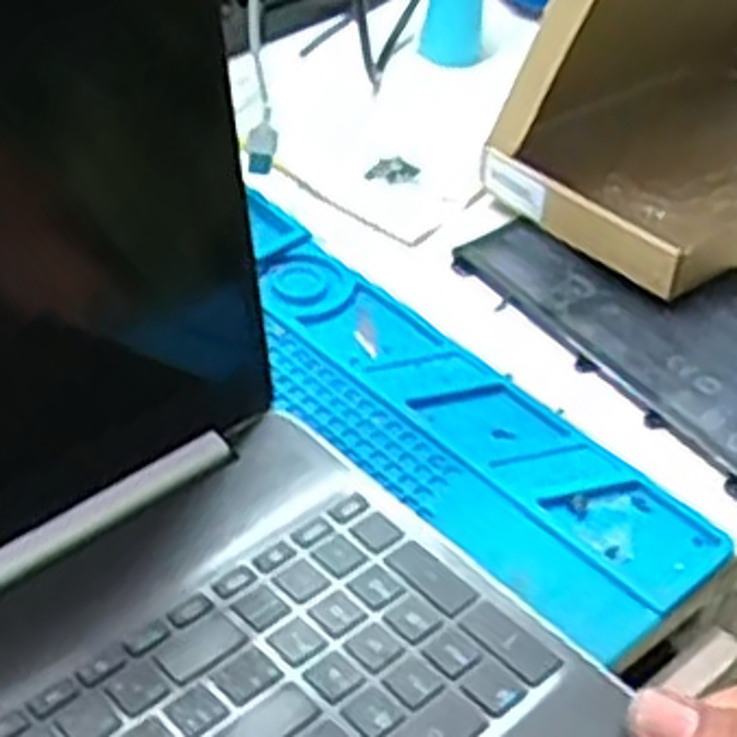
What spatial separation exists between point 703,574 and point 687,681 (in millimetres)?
39

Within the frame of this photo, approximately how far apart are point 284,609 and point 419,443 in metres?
0.108

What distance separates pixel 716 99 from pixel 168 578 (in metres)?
0.437

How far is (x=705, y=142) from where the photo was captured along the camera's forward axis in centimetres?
71.9

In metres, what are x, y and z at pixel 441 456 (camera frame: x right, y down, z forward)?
(0.029, 0.035, 0.507)

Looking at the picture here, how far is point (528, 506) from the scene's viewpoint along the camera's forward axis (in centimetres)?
49.1

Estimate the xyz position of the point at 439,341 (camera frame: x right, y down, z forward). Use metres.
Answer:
(0.031, -0.012, 0.559)

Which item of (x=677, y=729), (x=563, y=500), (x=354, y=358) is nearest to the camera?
(x=677, y=729)

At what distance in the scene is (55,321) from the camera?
62.1 cm

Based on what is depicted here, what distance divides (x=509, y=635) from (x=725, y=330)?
0.200 meters

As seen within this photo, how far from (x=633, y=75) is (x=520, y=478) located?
0.964 ft

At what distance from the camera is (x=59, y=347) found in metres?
0.626

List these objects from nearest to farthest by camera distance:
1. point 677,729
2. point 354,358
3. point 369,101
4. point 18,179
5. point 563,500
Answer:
point 677,729
point 563,500
point 354,358
point 18,179
point 369,101

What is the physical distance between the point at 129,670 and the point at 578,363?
9.82 inches

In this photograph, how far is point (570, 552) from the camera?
0.472 meters

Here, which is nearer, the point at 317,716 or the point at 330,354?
the point at 317,716

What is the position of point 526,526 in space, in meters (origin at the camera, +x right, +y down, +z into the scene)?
(0.060, 0.060, 0.482)

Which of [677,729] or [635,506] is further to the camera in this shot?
[635,506]

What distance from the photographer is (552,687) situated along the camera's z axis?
41.3 centimetres

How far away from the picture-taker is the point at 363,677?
16.13 inches

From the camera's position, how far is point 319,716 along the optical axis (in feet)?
1.309

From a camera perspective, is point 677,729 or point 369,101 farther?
point 369,101

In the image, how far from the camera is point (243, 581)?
439 millimetres
